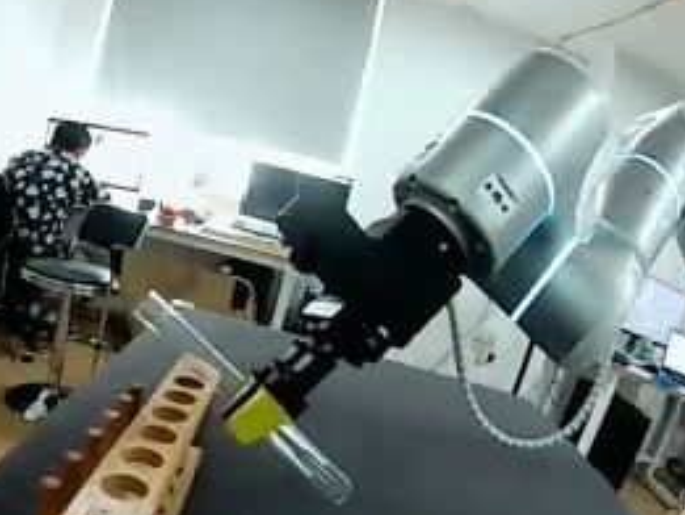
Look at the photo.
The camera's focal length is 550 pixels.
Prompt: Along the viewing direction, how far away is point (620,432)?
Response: About 239.5 cm from the camera.

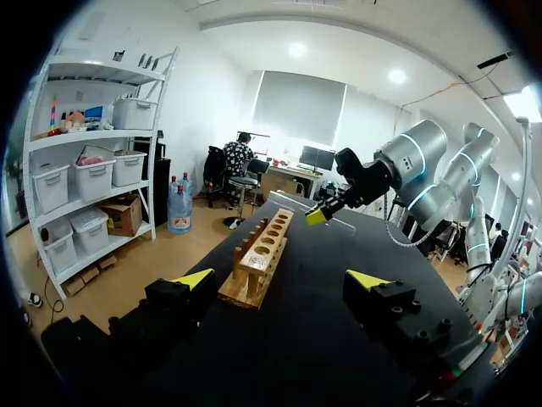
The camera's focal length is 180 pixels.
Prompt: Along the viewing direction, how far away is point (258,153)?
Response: About 304.7 cm from the camera.

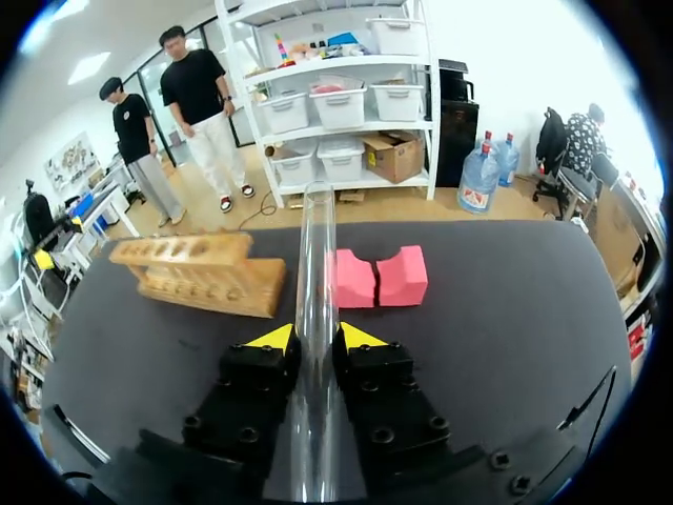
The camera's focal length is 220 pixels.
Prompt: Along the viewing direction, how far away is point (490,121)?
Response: About 126.1 cm from the camera.

